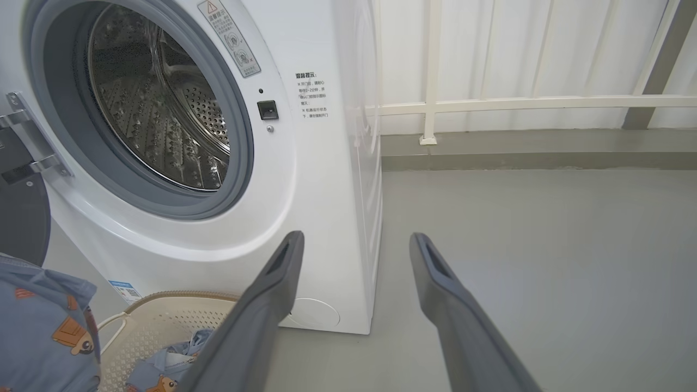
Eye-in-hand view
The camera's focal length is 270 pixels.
Checking the surface at (588, 372) against the white railing at (517, 103), the farther from the camera turns out to be the white railing at (517, 103).
Checking the surface at (590, 101) against the surface at (338, 305), the farther from the camera turns out to be the surface at (590, 101).
Measured from the camera, the surface at (539, 55) is 35.2 in away.
Of the surface at (553, 250) and the surface at (136, 312), the lower depth value goes to the surface at (136, 312).
The surface at (640, 307) appears at a camera distance of 19.3 in.
